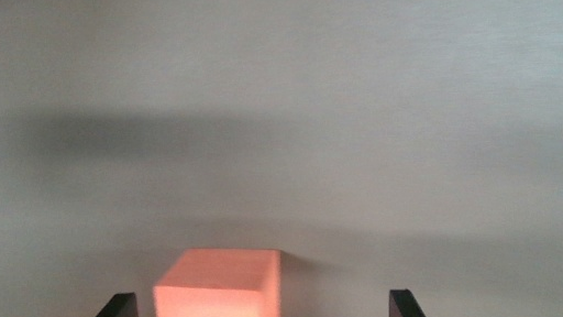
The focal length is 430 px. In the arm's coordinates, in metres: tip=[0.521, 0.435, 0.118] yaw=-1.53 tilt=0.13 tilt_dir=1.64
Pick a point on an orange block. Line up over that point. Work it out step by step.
Orange block: at (218, 299)
Going straight down, the gripper lands at: (298, 210)
Offset right in the image ≈ -0.035 m
Offset up in the image ≈ -0.031 m
Image right, in the arm's axes = (cos(yaw), sin(yaw)) = (cos(-1.53), sin(-1.53)) = (0.041, -0.999)
Image up, in the arm's axes = (-sin(yaw), cos(yaw)) = (0.999, 0.041)
Move = offset right · image right + offset up · image up = -0.035 · (0.041, -0.999) + (-0.031) · (0.999, 0.041) = (-0.032, 0.034) m
New position = tip + move = (0.521, 0.435) + (-0.032, 0.034) = (0.489, 0.469) m
Distance to move = √((-0.032)² + 0.034²) = 0.047 m
Lined up to begin with (within 0.02 m)? 0.047 ≥ 0.02, so no
